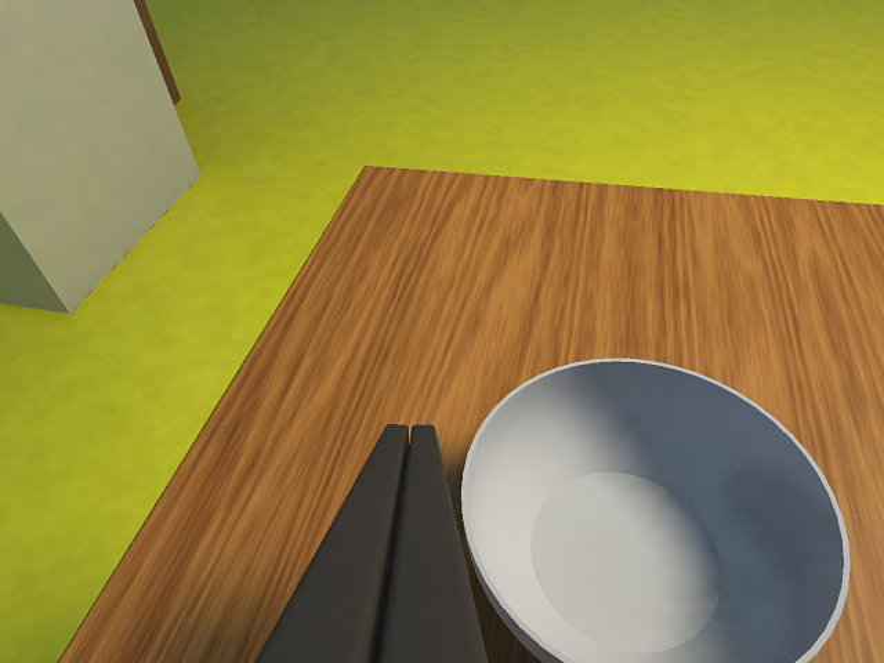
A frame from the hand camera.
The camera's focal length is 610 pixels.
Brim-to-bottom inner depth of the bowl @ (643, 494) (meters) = 0.038
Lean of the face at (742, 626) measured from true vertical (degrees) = 48
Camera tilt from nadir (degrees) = 45
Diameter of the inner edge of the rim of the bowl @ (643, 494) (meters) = 0.101
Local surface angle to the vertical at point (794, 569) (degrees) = 29
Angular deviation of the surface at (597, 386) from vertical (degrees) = 9
